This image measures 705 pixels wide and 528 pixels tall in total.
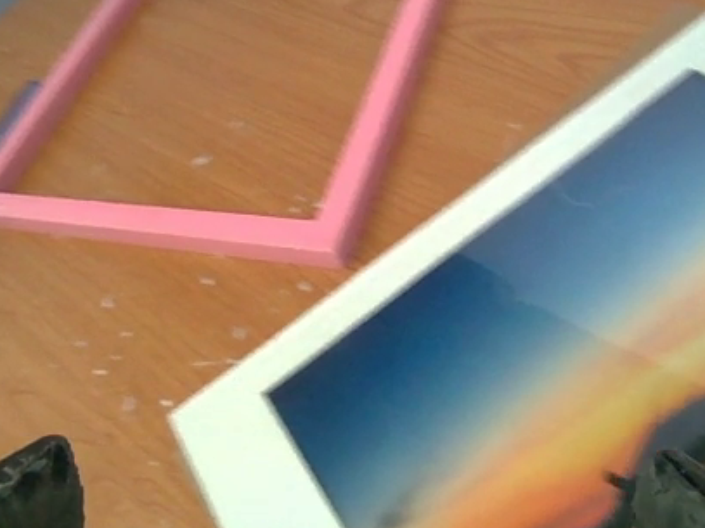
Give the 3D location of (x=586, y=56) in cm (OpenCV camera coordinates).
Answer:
(14.8, -13.2, 42.3)

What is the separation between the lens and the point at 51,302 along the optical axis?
0.458 metres

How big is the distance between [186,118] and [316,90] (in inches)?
4.27

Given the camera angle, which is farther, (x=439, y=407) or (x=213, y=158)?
(x=213, y=158)

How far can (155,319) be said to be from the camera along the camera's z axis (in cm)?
41.9

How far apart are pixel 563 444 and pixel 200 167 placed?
1.018ft

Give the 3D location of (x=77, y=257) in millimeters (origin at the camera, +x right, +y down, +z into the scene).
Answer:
(-193, -5, 474)

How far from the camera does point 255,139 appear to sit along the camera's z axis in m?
0.480

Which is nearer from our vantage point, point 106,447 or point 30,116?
point 106,447

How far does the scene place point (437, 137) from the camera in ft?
1.397

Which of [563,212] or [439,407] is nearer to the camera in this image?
[439,407]

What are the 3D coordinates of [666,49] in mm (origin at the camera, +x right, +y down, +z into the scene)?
(189, -129, 401)

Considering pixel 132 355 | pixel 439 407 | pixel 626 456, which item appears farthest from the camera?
pixel 132 355

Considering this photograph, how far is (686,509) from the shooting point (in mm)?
83

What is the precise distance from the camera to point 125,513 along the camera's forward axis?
1.165 feet

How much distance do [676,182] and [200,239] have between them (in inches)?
10.93

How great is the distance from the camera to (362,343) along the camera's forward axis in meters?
0.361

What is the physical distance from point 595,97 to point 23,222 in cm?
40.9

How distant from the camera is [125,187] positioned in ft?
1.635

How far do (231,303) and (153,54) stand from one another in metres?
0.293

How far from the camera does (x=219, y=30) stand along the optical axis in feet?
1.884

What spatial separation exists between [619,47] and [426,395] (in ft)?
0.832

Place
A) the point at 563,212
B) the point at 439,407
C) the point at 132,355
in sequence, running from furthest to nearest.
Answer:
the point at 132,355, the point at 563,212, the point at 439,407
